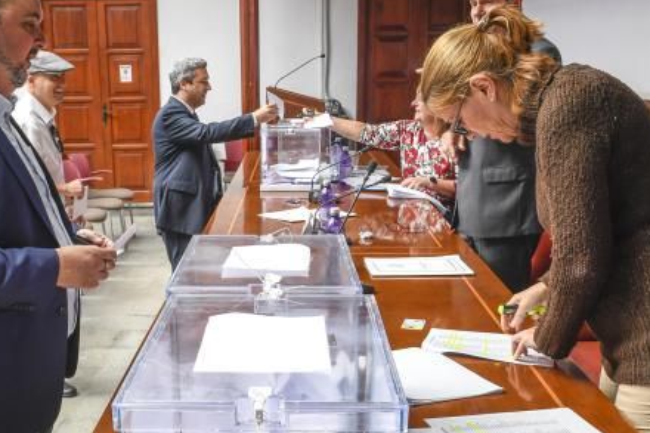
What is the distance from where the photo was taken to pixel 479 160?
10.0ft

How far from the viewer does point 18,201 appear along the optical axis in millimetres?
1482

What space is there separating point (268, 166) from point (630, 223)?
3204mm

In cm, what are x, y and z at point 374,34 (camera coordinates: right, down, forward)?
(47, -176, 829)

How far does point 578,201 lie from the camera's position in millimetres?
1455

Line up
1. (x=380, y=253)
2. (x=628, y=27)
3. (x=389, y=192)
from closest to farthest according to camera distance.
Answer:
(x=380, y=253), (x=389, y=192), (x=628, y=27)

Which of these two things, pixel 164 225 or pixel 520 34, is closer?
pixel 520 34

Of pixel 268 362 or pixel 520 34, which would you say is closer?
pixel 268 362

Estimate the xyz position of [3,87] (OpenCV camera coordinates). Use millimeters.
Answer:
(-613, -245, 1565)

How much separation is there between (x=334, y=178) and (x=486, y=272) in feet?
5.56

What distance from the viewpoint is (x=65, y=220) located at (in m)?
1.73

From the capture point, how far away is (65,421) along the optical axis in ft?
11.1

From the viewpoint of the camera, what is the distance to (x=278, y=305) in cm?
144

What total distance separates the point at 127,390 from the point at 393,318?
127cm

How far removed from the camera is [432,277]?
2.54m

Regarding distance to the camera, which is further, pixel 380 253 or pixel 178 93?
pixel 178 93

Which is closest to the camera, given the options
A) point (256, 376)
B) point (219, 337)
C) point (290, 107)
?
point (256, 376)

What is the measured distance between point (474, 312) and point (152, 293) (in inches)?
141

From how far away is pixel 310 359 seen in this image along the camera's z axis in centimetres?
111

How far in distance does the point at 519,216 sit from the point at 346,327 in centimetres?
185

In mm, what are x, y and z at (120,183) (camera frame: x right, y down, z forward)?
(-2114, -335, 8483)

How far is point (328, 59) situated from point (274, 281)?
6927 mm

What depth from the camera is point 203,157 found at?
4.15 m
